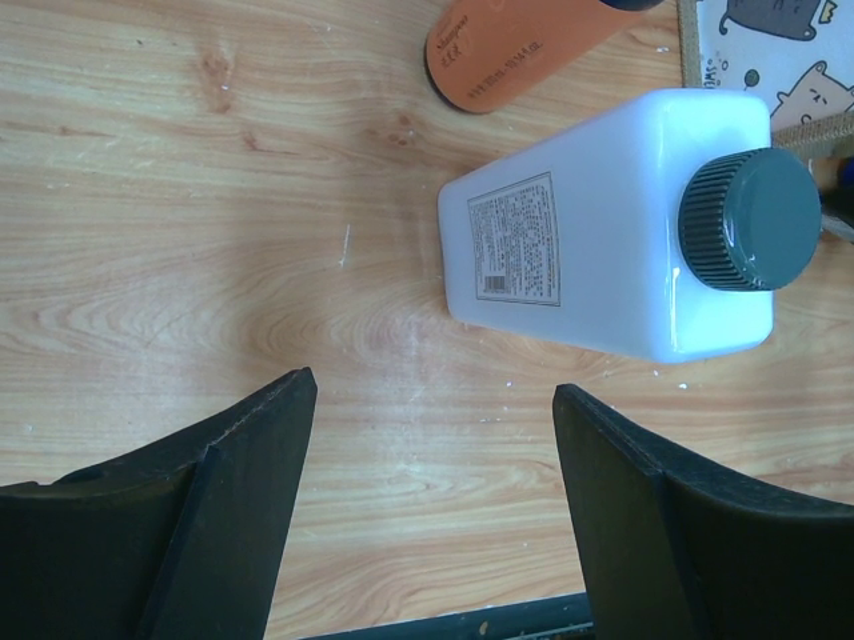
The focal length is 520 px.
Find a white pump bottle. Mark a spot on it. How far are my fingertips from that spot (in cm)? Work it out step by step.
Where the fingertips would meet: at (432, 389), depth ≈ 14.9 cm
White pump bottle: at (601, 240), depth ≈ 15.6 cm
Forward = object depth − fingertip depth = 15.6 − 14.9 = 0.7 cm
Right of the fingertips ≈ 5.1 cm
Down from the fingertips ≈ -4.4 cm
Distance = √(forward² + right² + down²) = √(0.7² + 5.1² + (-4.4)²) = 6.8 cm
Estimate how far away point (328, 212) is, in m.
0.264
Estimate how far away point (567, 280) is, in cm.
17.6
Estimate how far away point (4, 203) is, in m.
0.218
